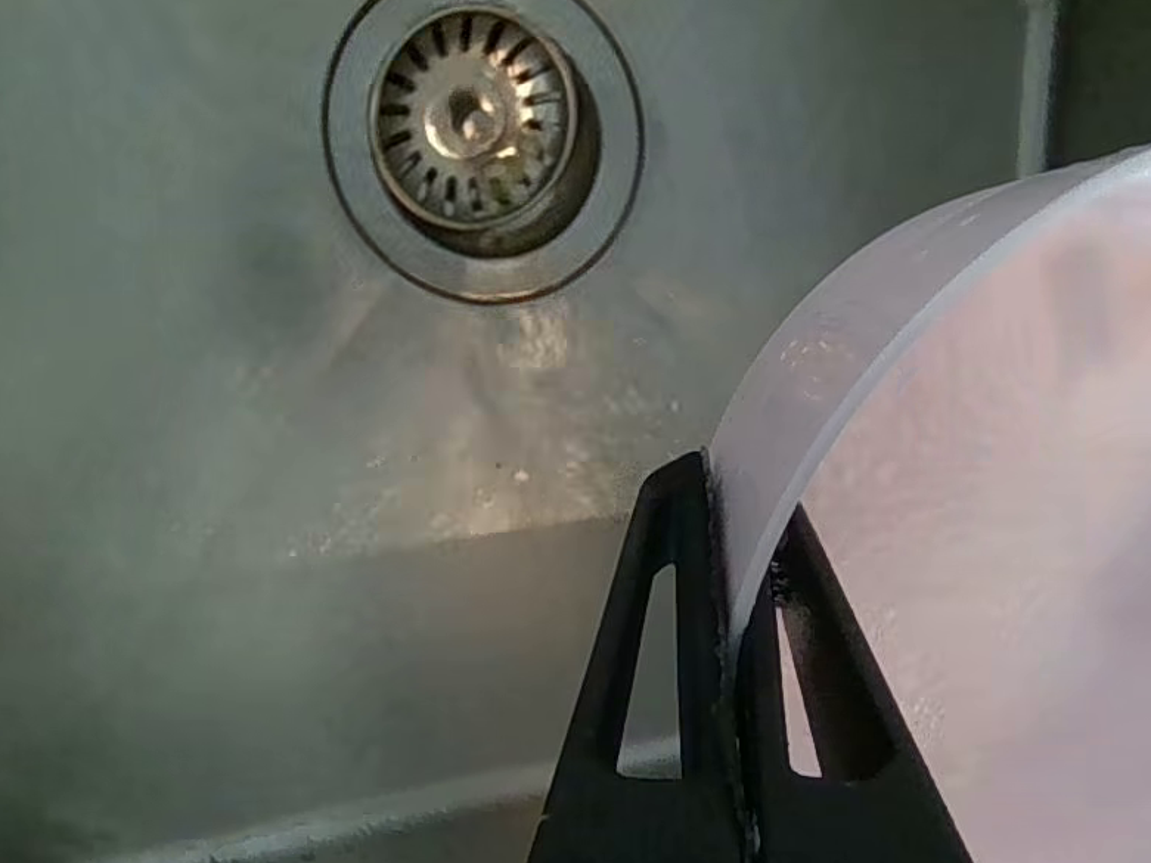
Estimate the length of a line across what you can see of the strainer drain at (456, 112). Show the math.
True size ≈ 6.9 cm
Edge pixels: (387, 69), (556, 176)
Size in the image = √((556 - 387)² + (176 - 69)²) = 200 px
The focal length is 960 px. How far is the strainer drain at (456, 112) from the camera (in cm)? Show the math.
Depth = focal length · true size / size in the image = 960 · 6.9 / 200 = 33.1 cm
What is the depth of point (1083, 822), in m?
0.17
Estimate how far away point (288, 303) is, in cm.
34.2
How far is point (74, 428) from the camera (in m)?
0.33
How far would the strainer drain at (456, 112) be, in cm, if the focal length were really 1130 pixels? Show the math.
Depth = focal length · true size / size in the image = 1130 · 6.9 / 200 = 39.0 cm
